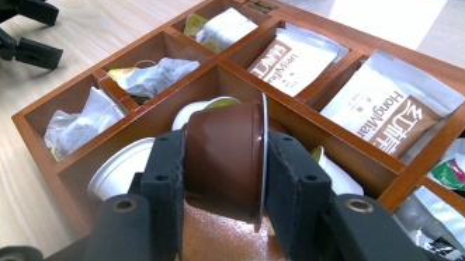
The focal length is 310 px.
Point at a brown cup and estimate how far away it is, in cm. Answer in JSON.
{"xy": [224, 129], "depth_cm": 10.1}
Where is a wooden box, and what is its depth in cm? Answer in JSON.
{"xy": [389, 177], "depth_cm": 13.9}
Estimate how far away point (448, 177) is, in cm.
13.8
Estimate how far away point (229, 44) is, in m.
0.223
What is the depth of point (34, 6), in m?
0.359
